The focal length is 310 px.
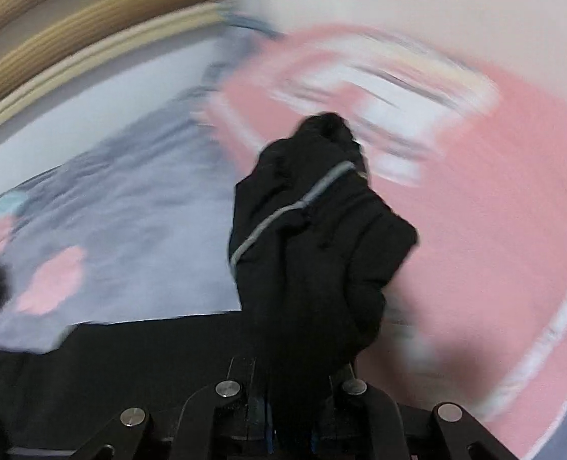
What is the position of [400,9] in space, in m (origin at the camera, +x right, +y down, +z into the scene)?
(0.206, -0.405, 0.430)

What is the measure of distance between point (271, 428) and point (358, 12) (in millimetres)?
684

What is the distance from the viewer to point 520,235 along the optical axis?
177mm

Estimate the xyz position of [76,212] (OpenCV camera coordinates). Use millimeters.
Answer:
(-392, -39, 496)

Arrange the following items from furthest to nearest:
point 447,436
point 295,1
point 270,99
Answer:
point 295,1, point 270,99, point 447,436

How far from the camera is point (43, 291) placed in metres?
0.349

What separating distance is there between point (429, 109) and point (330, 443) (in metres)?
0.276

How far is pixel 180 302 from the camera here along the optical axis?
0.291 metres

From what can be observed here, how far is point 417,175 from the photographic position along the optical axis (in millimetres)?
227

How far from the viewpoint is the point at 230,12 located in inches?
24.24

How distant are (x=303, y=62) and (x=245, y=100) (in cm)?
10.5

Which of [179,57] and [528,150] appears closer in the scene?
[528,150]

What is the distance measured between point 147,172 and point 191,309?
34.5 centimetres

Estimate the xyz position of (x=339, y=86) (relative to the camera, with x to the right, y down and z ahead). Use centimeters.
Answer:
(6.2, -16.4, 32.3)

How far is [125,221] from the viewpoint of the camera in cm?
42.9

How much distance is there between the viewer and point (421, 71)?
0.287 meters

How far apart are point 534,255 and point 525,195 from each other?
0.163ft

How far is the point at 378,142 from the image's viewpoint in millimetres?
256

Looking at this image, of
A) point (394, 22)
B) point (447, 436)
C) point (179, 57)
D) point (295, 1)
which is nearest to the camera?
point (447, 436)

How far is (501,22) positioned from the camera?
0.293 metres

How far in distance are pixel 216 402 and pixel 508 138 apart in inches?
11.10

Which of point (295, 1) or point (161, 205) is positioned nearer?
point (161, 205)
